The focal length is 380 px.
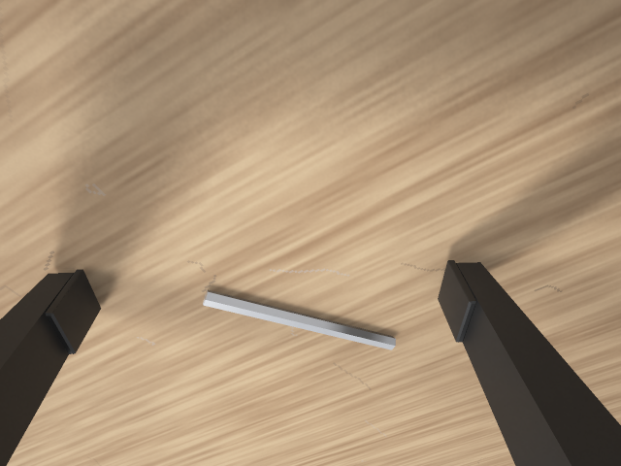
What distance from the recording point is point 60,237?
0.102m

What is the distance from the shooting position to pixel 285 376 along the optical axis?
5.66 inches

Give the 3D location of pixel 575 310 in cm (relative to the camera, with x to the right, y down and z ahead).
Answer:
(9.3, 2.7, 13.2)

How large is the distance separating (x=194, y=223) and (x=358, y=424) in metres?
0.121

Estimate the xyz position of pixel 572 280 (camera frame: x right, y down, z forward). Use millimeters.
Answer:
(86, 15, 124)

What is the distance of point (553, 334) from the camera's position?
0.139 metres

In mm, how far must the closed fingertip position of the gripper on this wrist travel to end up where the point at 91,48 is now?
72

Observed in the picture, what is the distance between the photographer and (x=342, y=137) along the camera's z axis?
9.1 cm

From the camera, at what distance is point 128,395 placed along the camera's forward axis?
14.5cm

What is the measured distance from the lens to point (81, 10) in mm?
73

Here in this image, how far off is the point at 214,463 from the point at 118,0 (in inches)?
7.40

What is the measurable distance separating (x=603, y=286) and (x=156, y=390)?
163 millimetres

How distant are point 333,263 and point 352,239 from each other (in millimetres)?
10

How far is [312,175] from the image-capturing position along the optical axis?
0.315 ft

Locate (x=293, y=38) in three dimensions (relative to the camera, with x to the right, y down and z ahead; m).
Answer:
(-0.004, -0.040, 0.078)

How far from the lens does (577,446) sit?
6.6 centimetres

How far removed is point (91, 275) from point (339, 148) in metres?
0.080

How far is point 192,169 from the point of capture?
0.093 metres

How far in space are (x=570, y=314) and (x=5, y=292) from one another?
183 mm
